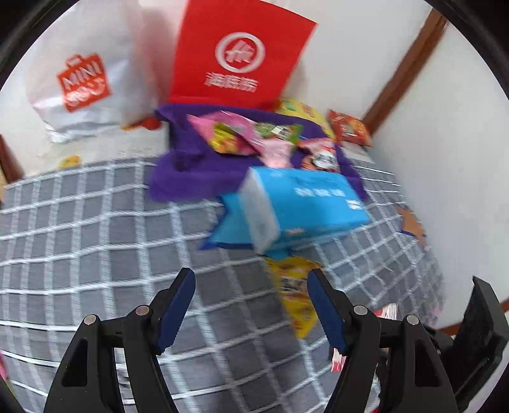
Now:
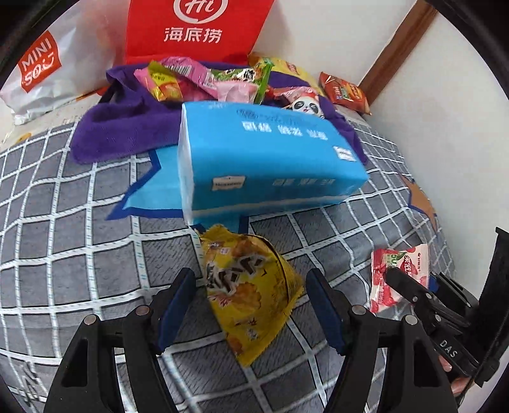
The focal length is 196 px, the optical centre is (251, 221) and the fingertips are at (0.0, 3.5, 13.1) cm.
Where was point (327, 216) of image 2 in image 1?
[341, 244]
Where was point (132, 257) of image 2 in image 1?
[227, 276]
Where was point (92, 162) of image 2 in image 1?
[167, 200]
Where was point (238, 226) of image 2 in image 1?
[288, 253]
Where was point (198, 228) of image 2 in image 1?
[266, 256]
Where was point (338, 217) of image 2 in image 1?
[347, 245]
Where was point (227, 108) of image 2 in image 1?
[284, 176]
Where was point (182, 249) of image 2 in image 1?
[258, 270]
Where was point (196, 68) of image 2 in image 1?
[247, 127]
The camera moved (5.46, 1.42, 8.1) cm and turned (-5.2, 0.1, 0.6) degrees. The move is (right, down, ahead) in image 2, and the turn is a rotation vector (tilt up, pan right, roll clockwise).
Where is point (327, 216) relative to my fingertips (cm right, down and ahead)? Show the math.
Same point in image 1: (341, 244)
Lens distortion: too large to triangulate
Estimated depth ~ 18.8 cm
Right of the camera ~ 7.7 cm
Down from the camera ~ -0.5 cm
From the fingertips = (right, down, depth) - fingertips = (7.7, -0.5, 18.8) - (0.0, 3.5, 13.1) = (7.7, -4.0, 5.7) cm
Between the fingers? no
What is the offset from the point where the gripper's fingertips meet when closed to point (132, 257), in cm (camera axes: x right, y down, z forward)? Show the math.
Same point in image 1: (227, 276)
Lens distortion: too large to triangulate
Estimated depth ~ 11.4 cm
Right of the camera ~ -8.0 cm
Down from the camera ~ 2.4 cm
From the fingertips = (right, down, depth) - fingertips = (-8.0, 2.4, 11.4) - (0.0, 3.5, 13.1) = (-8.0, -1.1, -1.7) cm
Between the fingers? no
